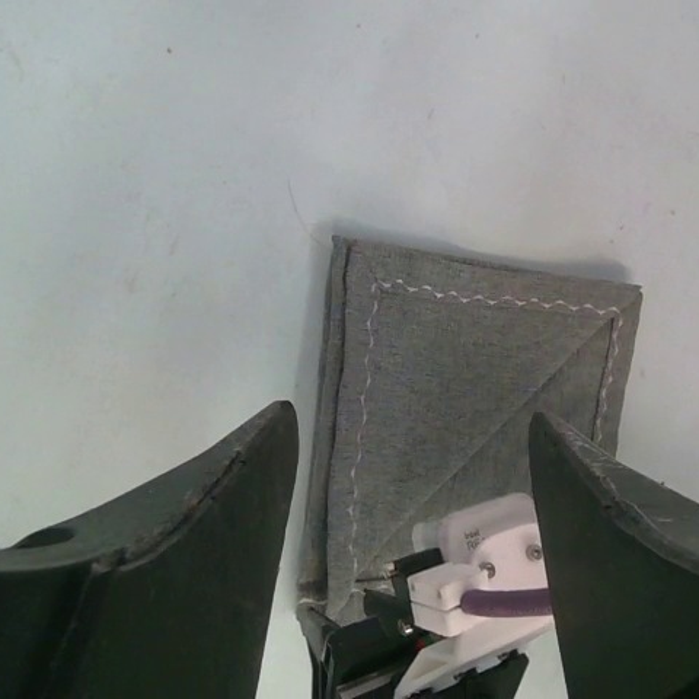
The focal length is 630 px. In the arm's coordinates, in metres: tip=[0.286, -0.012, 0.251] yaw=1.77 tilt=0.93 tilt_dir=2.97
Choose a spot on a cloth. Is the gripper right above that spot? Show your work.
Cloth: at (471, 342)
Where the gripper would land: (235, 369)
Error right in the picture: about 0.158 m
Error up in the picture: about 0.013 m
Picture right, in the arm's axes = (cos(yaw), sin(yaw)) = (cos(1.77), sin(1.77)) = (-0.198, 0.980)
Picture up, in the arm's axes = (-sin(yaw), cos(yaw)) = (-0.980, -0.198)
Move = error right * picture right + error up * picture up = 0.158 * (-0.198, 0.980) + 0.013 * (-0.980, -0.198) = (-0.044, 0.152) m
Target = tip + move = (0.286, -0.012) + (-0.044, 0.152) = (0.242, 0.140) m
Distance to move = sqrt((-0.044)^2 + 0.152^2) = 0.158 m
Lined up (within 0.02 m)? 0.158 >= 0.02, so no
